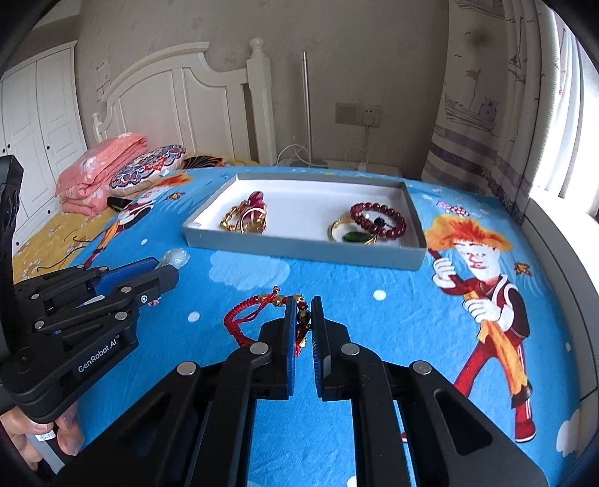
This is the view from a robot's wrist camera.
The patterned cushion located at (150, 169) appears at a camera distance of 27in.
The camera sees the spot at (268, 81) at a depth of 29in.
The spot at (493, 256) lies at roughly 9in from the camera.
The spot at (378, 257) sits 9in from the camera.
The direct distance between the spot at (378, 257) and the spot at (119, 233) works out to 17in.
